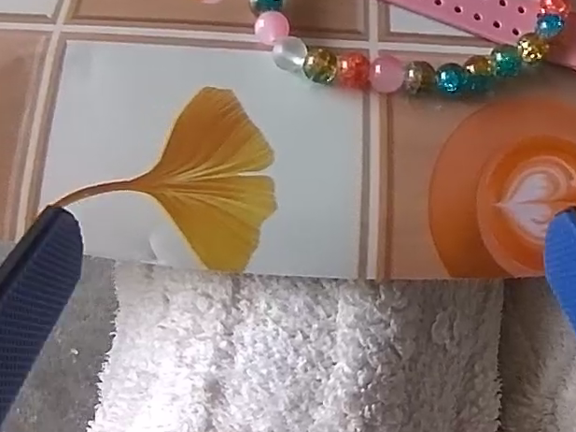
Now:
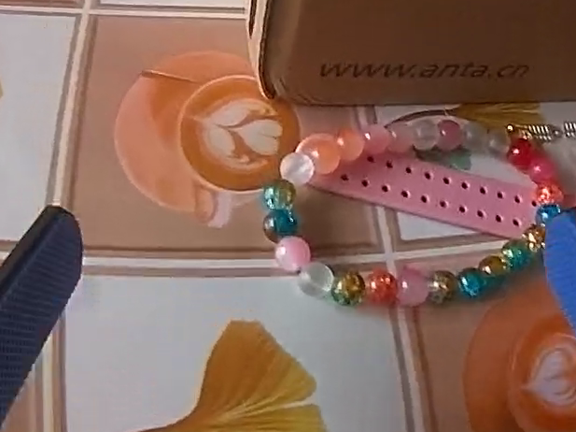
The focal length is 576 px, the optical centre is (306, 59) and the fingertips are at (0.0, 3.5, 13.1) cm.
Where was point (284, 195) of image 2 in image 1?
out of view
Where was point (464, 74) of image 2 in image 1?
out of view
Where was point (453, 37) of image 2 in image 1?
out of view
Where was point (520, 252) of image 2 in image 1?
[510, 57]
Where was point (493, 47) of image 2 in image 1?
out of view
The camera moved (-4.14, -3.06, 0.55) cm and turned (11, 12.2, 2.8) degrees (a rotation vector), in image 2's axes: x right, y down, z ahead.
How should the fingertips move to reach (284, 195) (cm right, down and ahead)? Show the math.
Same point in image 1: out of view, so can't triangulate
Depth ≈ 16.6 cm
Right of the camera = (x − centre x) × depth ÷ focal length = (284 − 306) × 16.6 ÷ 576 = -0.6 cm
Down from the camera = (y − centre y) × depth ÷ focal length = (195 − 59) × 16.6 ÷ 576 = 3.9 cm
Offset = (right, down, depth) − fingertips = (-0.6, 3.9, 16.6) − (0.0, 3.5, 13.1) = (-0.6, 0.4, 3.5) cm
Between the fingers? no
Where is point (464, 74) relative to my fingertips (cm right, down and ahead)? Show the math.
Same point in image 1: out of view, so can't triangulate
Depth ≈ 19.3 cm
Right of the camera = (x − centre x) × depth ÷ focal length = (464 − 306) × 19.3 ÷ 576 = 5.3 cm
Down from the camera = (y − centre y) × depth ÷ focal length = (74 − 59) × 19.3 ÷ 576 = 0.5 cm
Offset = (right, down, depth) − fingertips = (5.3, 0.5, 19.3) − (0.0, 3.5, 13.1) = (5.3, -3.0, 6.2) cm
Between the fingers? no
